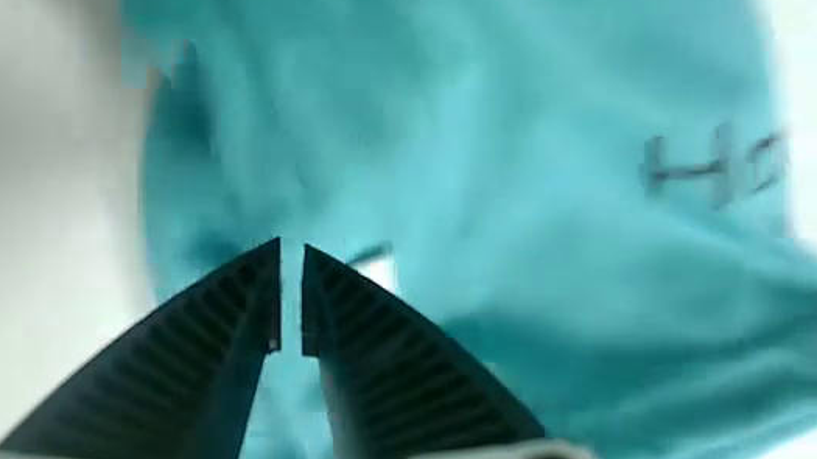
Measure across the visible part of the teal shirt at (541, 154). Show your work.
True size ≈ 15.7 cm
Endpoints: (144, 224), (779, 113)
Apparent size = √((779 - 144)² + (224 - 113)²) = 645 px
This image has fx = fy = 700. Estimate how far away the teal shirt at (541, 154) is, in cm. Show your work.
Depth = focal length · true size / apparent size = 700 · 15.7 / 645 = 17.0 cm
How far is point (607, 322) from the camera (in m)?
0.18
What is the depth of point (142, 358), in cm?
9.9
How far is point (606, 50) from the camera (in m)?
0.16
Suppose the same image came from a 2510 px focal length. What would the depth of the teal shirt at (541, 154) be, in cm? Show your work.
Depth = focal length · true size / apparent size = 2510 · 15.7 / 645 = 61.1 cm
